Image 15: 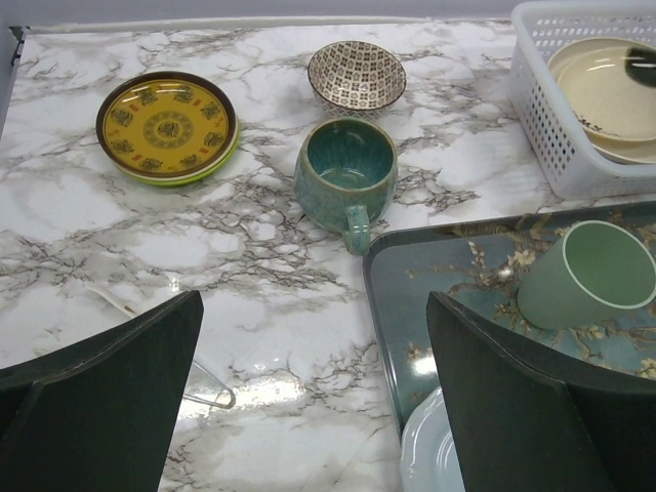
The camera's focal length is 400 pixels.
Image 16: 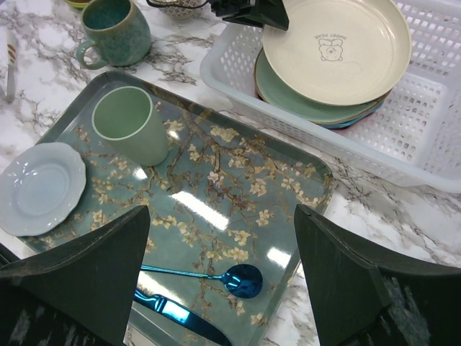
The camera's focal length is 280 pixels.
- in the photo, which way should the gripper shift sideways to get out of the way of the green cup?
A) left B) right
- B)
